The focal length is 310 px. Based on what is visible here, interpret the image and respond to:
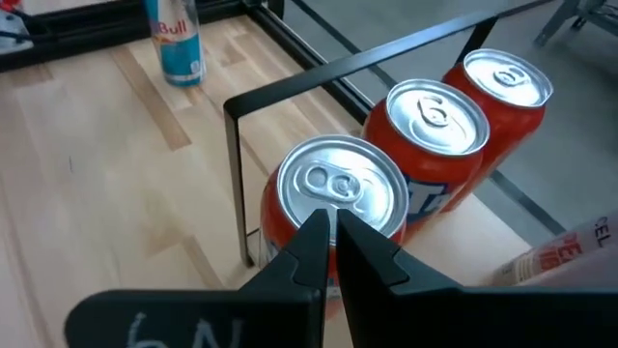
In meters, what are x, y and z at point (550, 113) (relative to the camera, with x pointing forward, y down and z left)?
(1.841, -0.344, -1.447)

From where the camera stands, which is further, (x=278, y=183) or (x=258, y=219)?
(x=258, y=219)

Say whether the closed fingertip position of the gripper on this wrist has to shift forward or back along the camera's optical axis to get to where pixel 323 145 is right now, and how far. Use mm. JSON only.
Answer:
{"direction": "forward", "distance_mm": 26}

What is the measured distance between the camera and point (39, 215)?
0.889ft

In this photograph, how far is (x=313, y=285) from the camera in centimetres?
6.0

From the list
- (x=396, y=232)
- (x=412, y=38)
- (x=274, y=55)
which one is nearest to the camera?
(x=396, y=232)

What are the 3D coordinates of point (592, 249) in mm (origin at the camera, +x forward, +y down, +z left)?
(162, 41, -149)

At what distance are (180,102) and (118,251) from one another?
18.3 centimetres

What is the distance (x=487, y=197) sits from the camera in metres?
1.417

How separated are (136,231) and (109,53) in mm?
265

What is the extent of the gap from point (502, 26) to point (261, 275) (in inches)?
117.99

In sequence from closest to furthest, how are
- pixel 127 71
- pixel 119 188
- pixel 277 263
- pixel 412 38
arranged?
pixel 277 263 → pixel 412 38 → pixel 119 188 → pixel 127 71

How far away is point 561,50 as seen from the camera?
227.8 cm

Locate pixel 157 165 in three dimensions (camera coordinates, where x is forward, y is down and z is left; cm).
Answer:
(31.6, -0.6, 15.0)

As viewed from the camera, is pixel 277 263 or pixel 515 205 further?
pixel 515 205

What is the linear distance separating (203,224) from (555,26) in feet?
9.582

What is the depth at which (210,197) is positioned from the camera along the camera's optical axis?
11.92 inches

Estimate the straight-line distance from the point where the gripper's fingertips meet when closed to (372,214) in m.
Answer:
0.019

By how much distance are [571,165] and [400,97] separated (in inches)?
77.06

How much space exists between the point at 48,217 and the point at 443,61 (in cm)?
220.1

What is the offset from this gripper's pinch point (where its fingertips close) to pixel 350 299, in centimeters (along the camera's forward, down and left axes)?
(-2.4, 1.6, -0.1)

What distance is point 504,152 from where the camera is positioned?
0.198 m

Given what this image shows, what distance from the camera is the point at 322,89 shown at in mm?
415

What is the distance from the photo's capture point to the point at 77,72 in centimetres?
37.6

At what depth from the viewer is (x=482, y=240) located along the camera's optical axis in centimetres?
26.1

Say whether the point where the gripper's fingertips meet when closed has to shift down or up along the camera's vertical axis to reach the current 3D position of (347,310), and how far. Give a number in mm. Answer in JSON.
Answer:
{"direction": "down", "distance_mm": 21}

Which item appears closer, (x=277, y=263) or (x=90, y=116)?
(x=277, y=263)
